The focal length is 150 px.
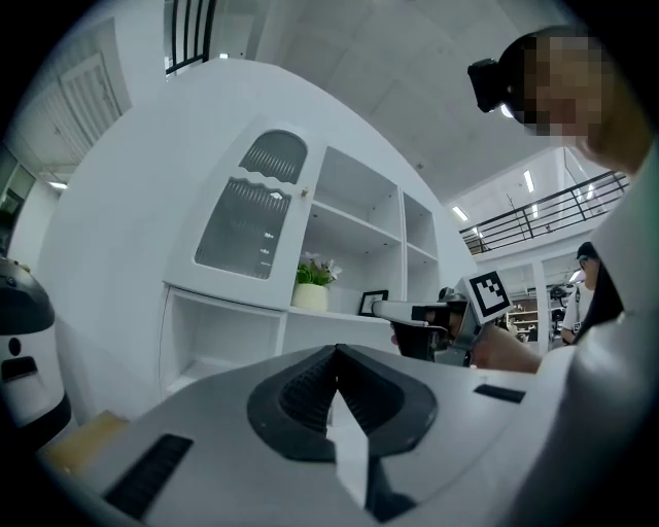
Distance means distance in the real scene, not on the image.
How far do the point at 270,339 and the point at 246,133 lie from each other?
0.736m

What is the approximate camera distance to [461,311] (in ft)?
0.532

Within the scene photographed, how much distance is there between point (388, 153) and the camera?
123.5 centimetres

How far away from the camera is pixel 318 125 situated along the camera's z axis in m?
0.901

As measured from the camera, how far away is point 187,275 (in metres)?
0.265

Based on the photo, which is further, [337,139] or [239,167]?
[337,139]

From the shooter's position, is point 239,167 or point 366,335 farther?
point 366,335

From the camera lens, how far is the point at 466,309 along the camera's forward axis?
15.1 centimetres

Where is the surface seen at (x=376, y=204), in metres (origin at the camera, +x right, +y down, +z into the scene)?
(0.244, -0.340, 0.820)

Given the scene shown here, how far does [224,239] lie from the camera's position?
1.053 ft

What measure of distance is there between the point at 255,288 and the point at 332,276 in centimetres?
24.7

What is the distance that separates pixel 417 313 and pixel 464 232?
519.6 cm

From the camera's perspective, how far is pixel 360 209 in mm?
857

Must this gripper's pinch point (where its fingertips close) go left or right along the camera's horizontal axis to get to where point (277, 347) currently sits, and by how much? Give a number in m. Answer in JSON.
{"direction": "left", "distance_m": 0.139}

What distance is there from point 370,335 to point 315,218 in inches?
24.00

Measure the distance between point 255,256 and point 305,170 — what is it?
1.037ft

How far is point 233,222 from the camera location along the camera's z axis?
335 mm

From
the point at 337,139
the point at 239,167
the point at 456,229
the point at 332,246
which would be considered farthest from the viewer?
the point at 456,229

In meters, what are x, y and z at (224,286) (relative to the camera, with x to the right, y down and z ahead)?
(-0.234, 0.047, 0.297)

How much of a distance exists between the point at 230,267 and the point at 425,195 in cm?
173.2

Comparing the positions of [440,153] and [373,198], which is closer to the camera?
[373,198]

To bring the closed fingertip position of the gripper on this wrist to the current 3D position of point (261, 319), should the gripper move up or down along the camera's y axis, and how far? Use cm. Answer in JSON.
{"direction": "down", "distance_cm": 15.1}

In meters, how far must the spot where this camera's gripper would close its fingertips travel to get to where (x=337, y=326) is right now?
0.602

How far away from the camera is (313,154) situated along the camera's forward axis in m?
0.476

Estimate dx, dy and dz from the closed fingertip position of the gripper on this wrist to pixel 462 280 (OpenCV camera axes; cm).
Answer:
(15.9, -3.3, 5.5)

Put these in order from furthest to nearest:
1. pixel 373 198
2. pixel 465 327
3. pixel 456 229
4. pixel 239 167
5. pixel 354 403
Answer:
1. pixel 456 229
2. pixel 373 198
3. pixel 239 167
4. pixel 465 327
5. pixel 354 403

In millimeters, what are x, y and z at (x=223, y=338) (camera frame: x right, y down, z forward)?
(-389, 263, 460)
